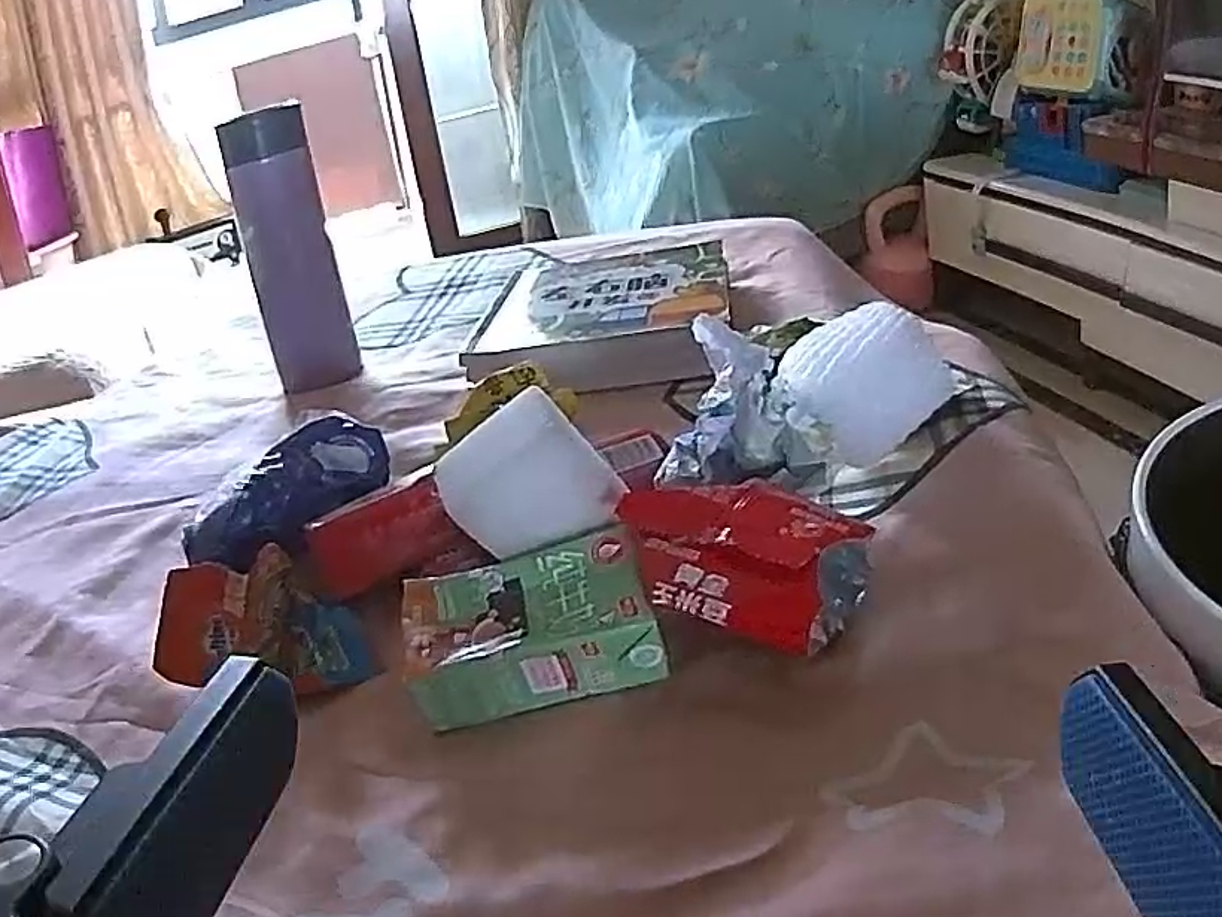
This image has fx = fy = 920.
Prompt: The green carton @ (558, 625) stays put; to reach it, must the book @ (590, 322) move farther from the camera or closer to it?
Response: Closer.

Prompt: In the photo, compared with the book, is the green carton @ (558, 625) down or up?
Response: Down.

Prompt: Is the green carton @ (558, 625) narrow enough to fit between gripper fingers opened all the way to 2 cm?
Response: No.

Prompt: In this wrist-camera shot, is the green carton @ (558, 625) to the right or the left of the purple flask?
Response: Right.

